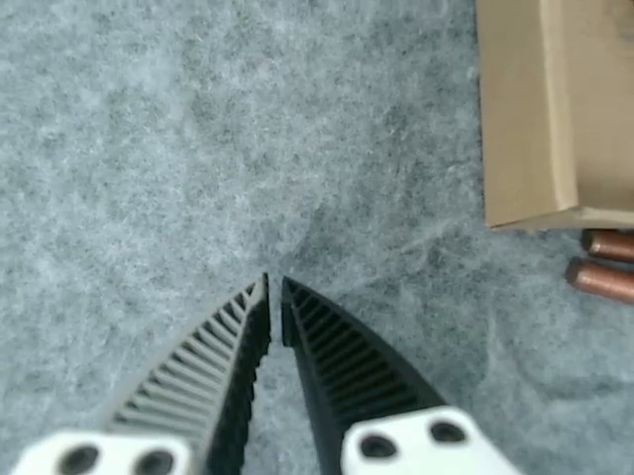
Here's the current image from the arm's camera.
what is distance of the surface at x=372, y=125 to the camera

15.4 centimetres.

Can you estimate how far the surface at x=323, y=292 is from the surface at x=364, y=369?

5.6 centimetres.

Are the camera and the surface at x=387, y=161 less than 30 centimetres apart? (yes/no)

Yes.

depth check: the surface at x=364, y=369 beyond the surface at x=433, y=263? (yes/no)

No.

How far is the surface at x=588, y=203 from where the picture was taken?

15.5 centimetres.

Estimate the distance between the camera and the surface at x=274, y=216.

15.0 centimetres.

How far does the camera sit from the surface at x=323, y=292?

14.8 centimetres.

